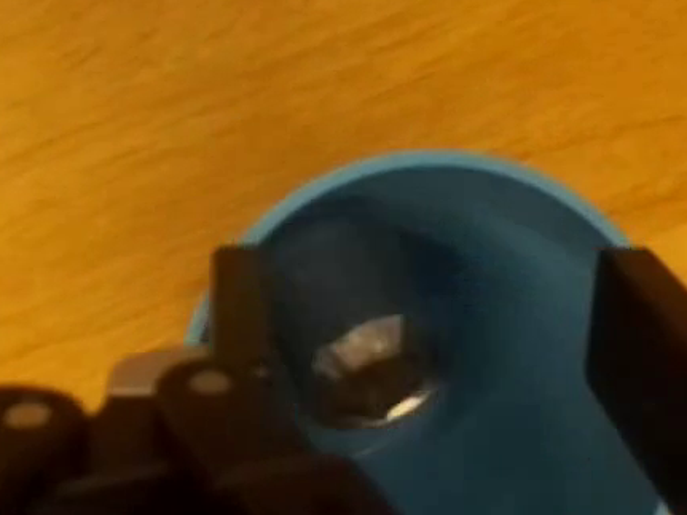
Depth check: which is nearer the camera, point x=627, y=461 or point x=257, y=137? -> point x=627, y=461
distance camera point x=646, y=311 -> about 156 millimeters
Quick one: depth of point x=673, y=102? -> about 270 millimeters
How distant is point x=673, y=102 from point x=627, y=461? -> about 105 millimeters
